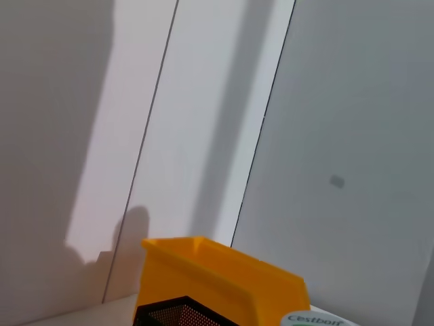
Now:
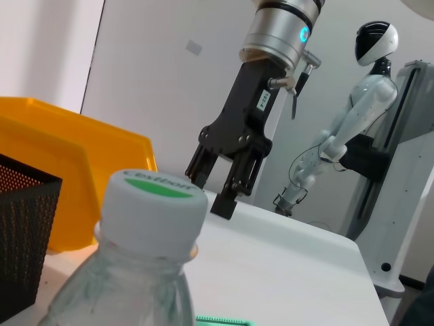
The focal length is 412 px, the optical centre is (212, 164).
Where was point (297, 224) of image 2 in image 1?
out of view
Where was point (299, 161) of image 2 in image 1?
out of view
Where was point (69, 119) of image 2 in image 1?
[231, 257]
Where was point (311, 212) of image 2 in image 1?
out of view
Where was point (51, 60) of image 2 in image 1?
[213, 200]
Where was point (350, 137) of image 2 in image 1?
out of view
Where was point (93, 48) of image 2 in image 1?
[245, 185]
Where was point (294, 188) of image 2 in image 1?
out of view
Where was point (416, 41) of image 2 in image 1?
out of view
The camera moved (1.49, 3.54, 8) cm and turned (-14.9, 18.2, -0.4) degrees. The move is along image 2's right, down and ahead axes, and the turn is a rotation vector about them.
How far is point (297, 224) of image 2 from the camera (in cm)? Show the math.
Same point in image 1: out of view, so can't triangulate
Depth by eye: about 75.8 cm
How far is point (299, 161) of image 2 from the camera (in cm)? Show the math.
Same point in image 1: out of view, so can't triangulate
Depth by eye: about 202.5 cm
